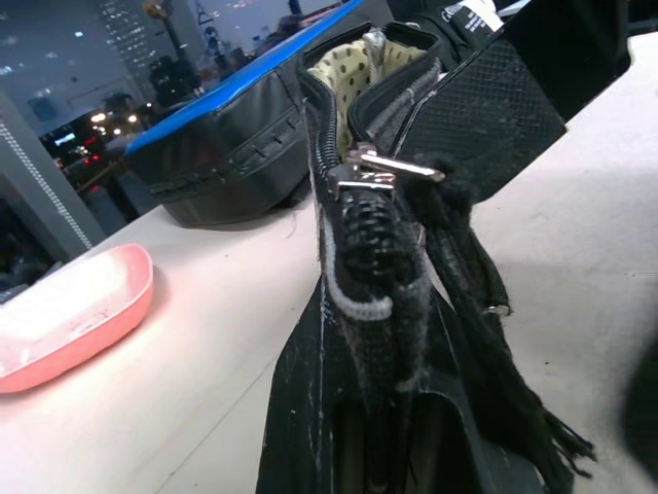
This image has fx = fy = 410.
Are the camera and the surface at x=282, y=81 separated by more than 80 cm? No
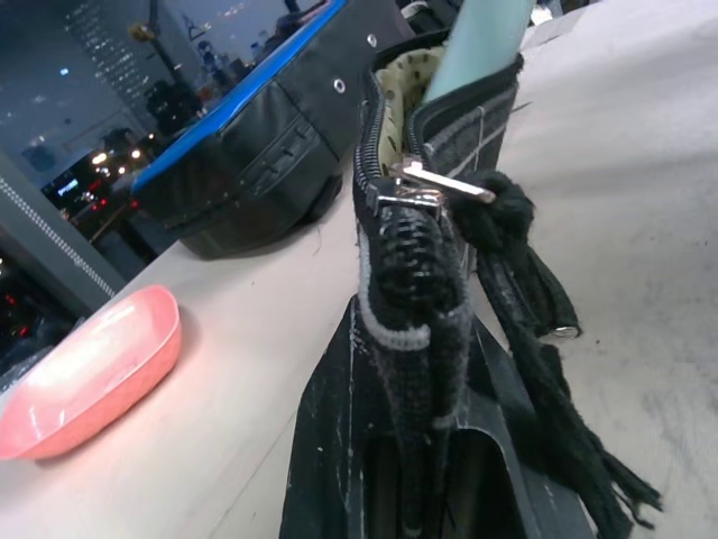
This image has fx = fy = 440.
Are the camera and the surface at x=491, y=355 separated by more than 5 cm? Yes
